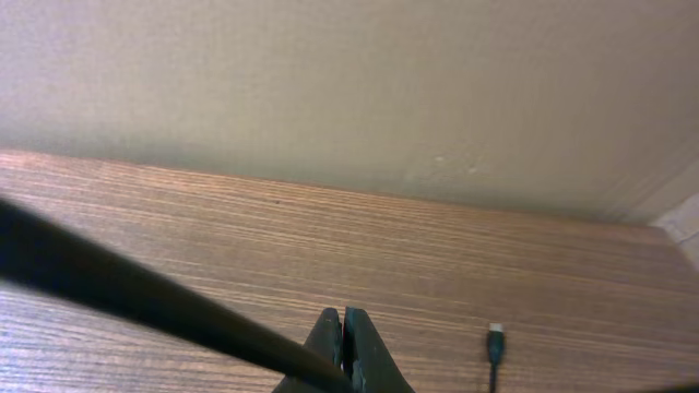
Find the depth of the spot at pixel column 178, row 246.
23.6 cm
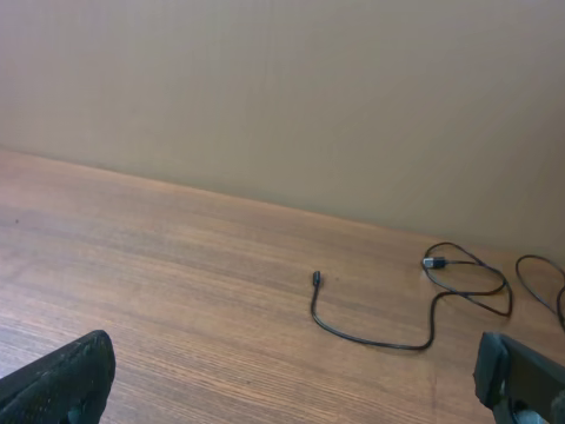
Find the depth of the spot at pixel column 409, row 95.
55.4 cm
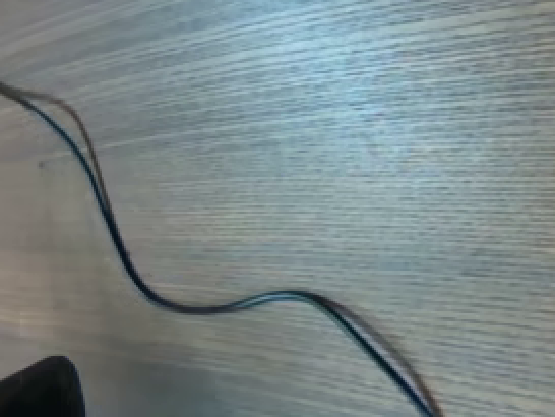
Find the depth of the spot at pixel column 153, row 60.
31.3 cm
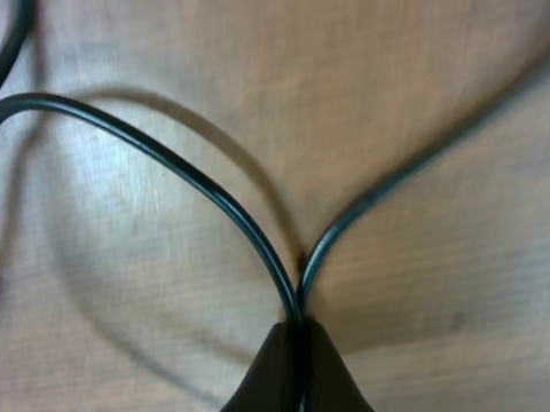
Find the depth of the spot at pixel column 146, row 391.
11.2 cm
